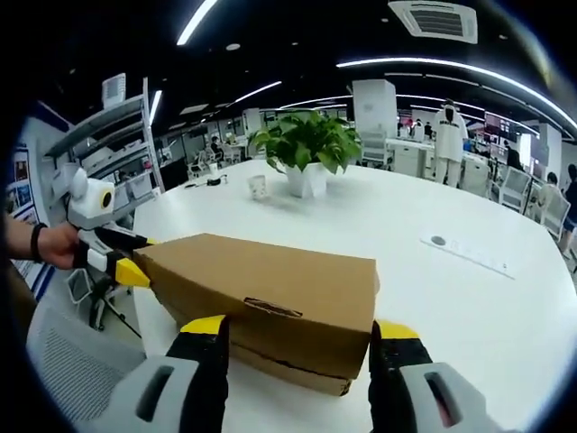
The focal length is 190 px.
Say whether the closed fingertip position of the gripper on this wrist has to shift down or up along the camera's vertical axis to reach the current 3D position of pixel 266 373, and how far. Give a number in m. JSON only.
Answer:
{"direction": "down", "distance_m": 0.122}

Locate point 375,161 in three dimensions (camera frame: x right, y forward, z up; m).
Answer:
(1.296, 2.854, 1.200)

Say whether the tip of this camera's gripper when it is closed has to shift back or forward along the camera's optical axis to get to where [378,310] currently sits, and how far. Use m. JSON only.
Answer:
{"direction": "forward", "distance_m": 0.129}

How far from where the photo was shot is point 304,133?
0.528 m

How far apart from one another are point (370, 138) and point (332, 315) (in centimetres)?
337.9

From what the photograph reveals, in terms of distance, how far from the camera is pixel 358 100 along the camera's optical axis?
4271 mm

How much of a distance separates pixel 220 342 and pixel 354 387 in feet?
0.593

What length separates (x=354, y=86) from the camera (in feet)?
13.371

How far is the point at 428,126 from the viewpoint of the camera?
3.924 m

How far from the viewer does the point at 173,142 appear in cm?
459.1

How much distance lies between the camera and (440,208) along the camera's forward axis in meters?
0.517

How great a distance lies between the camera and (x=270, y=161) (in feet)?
2.287

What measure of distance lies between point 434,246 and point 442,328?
0.731ft

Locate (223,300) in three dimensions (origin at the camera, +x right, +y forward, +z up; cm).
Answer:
(-5.1, 11.7, -4.6)

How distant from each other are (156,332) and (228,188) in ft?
2.638

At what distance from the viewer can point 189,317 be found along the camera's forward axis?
152 millimetres

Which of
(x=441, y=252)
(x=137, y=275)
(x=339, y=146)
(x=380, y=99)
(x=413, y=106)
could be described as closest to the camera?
(x=137, y=275)

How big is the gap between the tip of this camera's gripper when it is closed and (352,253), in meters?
0.273

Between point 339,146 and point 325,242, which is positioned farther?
point 339,146

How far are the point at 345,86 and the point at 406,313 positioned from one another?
20.413 feet

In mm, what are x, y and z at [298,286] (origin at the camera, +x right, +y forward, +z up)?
(1, 126, -37)

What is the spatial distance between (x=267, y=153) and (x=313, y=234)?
1.183 feet

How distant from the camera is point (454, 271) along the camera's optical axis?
0.940ft

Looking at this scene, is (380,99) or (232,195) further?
(380,99)

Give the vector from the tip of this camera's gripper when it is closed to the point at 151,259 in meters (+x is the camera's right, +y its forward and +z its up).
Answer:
(-0.162, 0.026, 0.028)

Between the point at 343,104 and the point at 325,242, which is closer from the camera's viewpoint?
the point at 325,242

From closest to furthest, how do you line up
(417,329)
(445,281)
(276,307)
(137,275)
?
1. (276,307)
2. (137,275)
3. (417,329)
4. (445,281)
